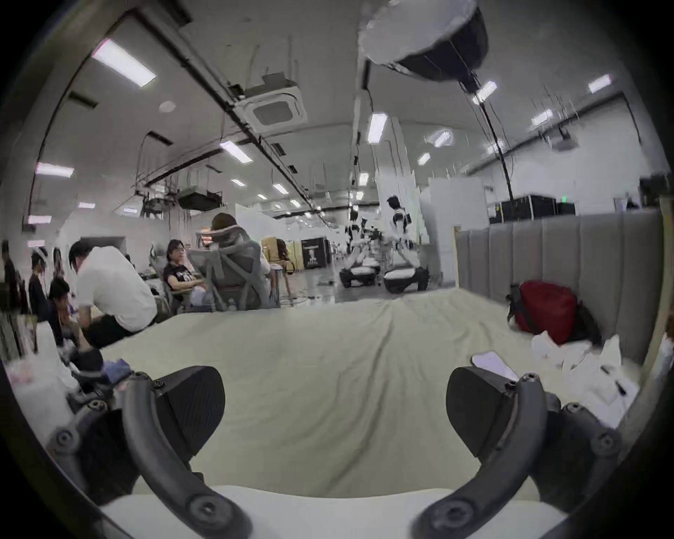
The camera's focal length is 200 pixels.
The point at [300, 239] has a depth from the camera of 779 centimetres.
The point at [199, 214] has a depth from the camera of 642 centimetres.
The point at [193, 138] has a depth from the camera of 393 centimetres.
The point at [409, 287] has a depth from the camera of 287 centimetres.
